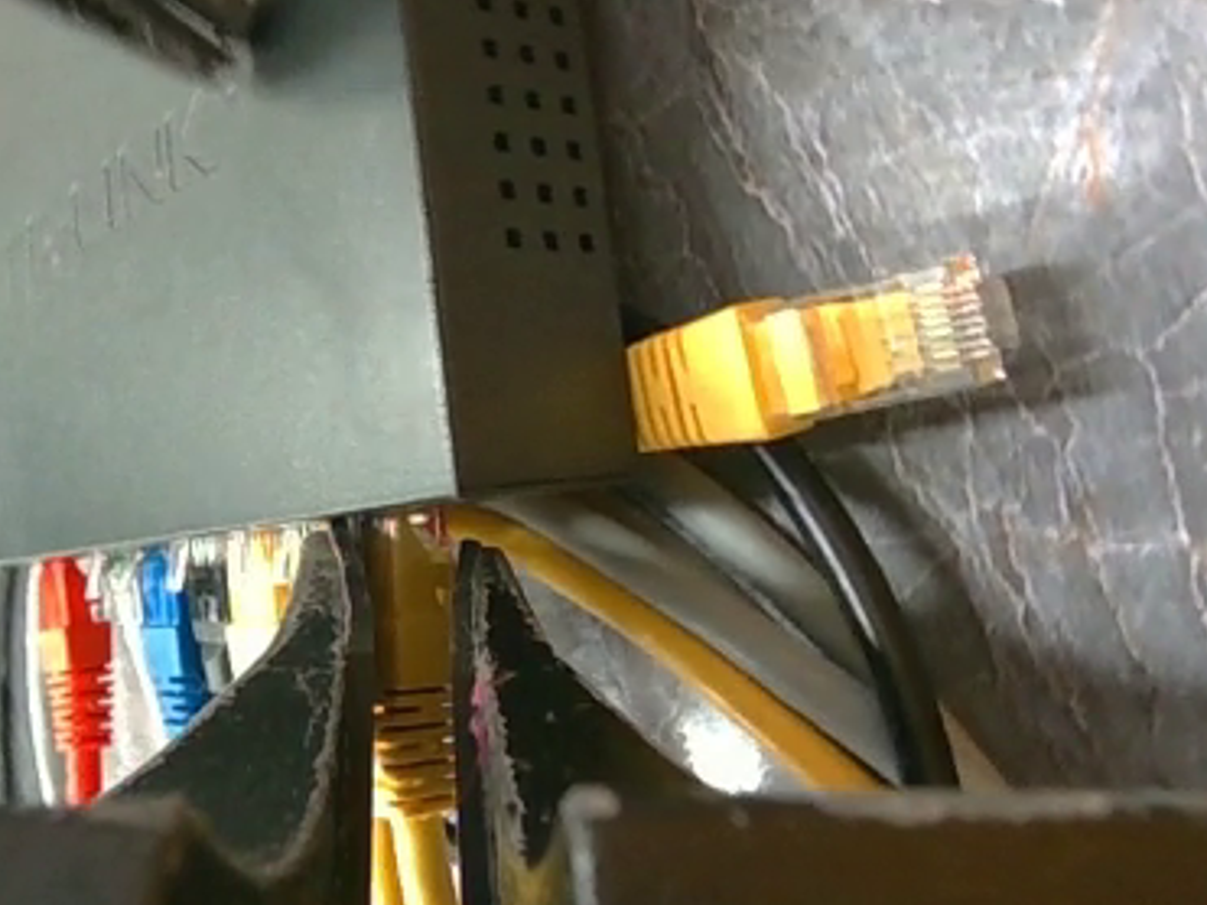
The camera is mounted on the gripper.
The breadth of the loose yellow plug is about 1.2 cm.
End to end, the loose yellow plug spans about 3.9 cm.
